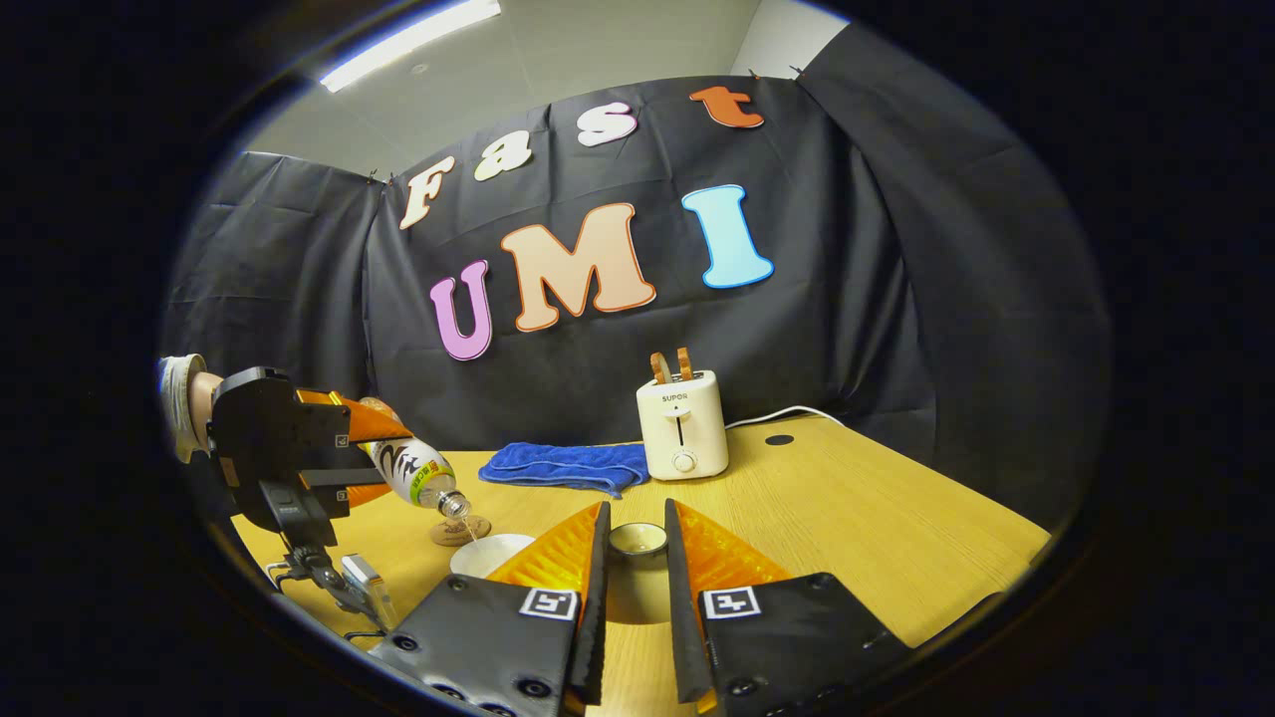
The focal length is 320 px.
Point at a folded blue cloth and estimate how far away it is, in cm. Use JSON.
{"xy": [569, 465], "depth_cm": 53.0}
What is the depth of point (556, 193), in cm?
81.2
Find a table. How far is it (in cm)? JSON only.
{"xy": [848, 518], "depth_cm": 25.5}
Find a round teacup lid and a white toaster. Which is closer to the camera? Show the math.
Round teacup lid: at (637, 539), depth ≈ 11.4 cm
White toaster: at (682, 423), depth ≈ 45.5 cm
Comparison: 11.4 < 45.5
Answer: round teacup lid
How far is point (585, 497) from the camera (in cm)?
45.3
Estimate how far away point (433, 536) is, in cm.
31.3
